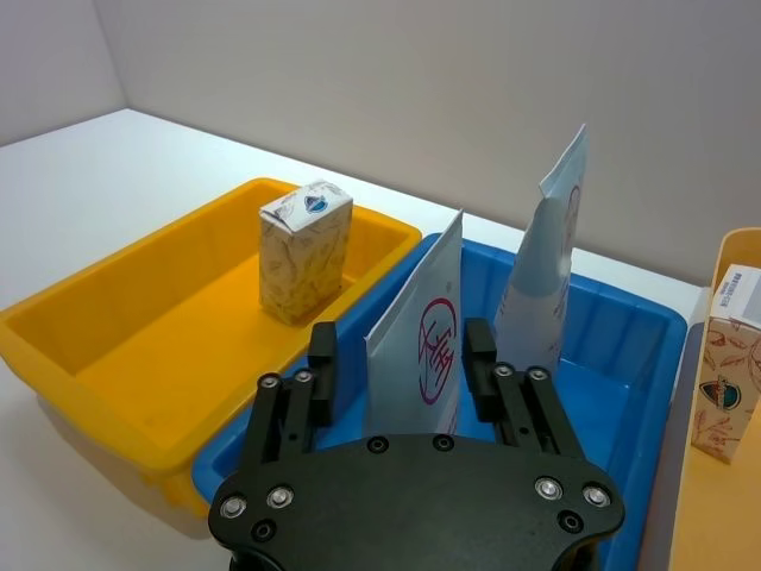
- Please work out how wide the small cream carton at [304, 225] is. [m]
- 0.062m
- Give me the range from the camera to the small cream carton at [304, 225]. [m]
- 0.291m
